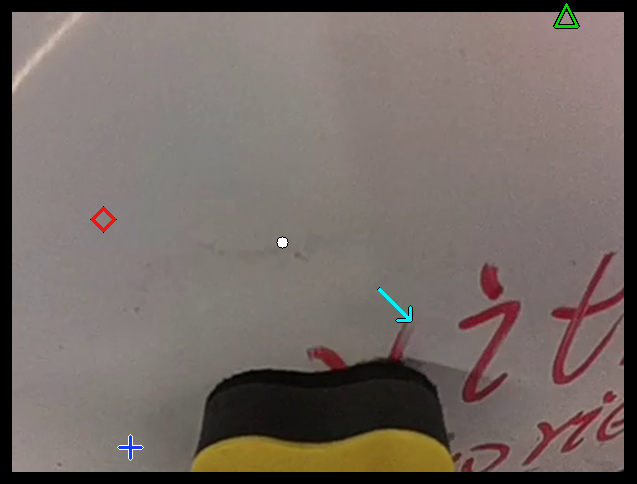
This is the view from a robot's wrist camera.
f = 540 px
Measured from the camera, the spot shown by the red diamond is 6 centimeters away.
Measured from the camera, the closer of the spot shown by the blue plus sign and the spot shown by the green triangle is the spot shown by the green triangle.
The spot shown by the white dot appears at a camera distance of 7 centimeters.
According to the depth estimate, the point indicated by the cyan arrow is 8 centimeters from the camera.
